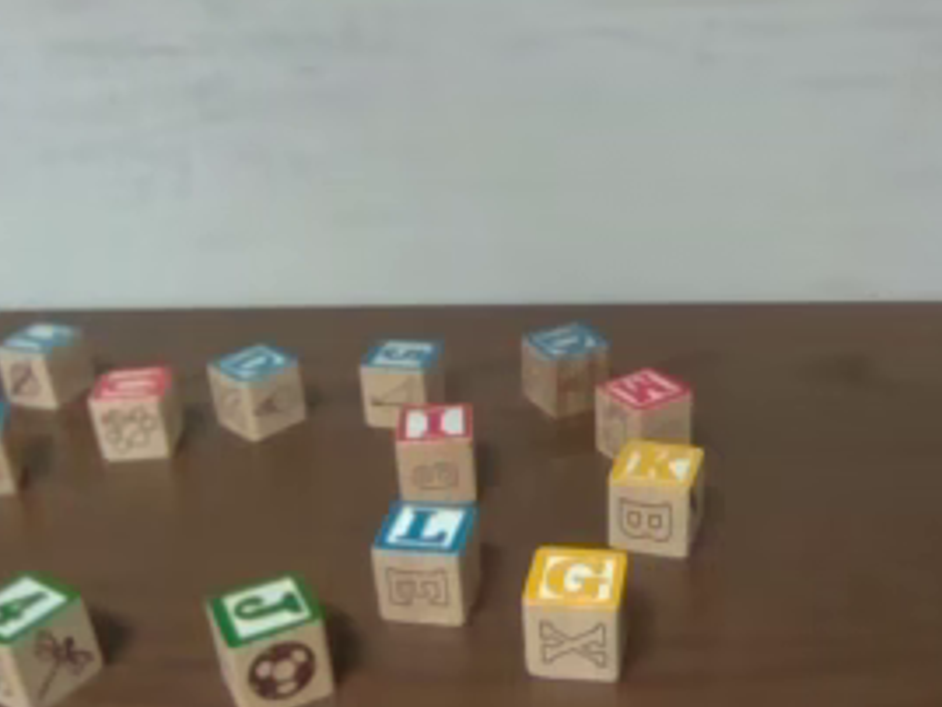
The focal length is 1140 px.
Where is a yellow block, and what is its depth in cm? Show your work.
Location: (576, 579)
Opposite edges: (530, 577), (625, 577)
Size in pixels = 625 − 530 = 95 px
True size ≈ 2.9 cm
Distance from the camera = focal length × true size / size in pixels = 1140 × 2.9 / 95 = 34.8 cm
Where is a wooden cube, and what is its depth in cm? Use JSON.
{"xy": [22, 631], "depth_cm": 34.5}
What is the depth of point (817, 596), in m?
0.393
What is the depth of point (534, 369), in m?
0.508
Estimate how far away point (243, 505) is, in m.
0.458
